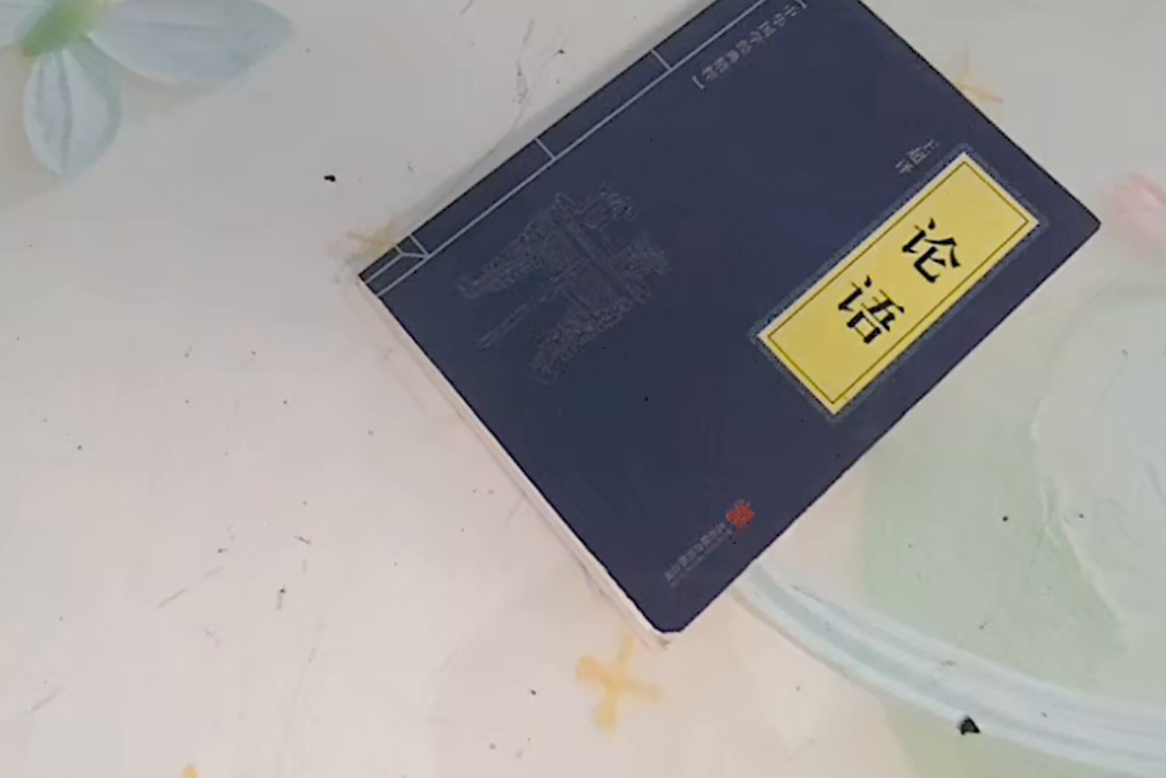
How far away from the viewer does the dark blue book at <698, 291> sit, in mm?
I'd say 306 mm.
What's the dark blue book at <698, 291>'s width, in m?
About 0.127 m across.
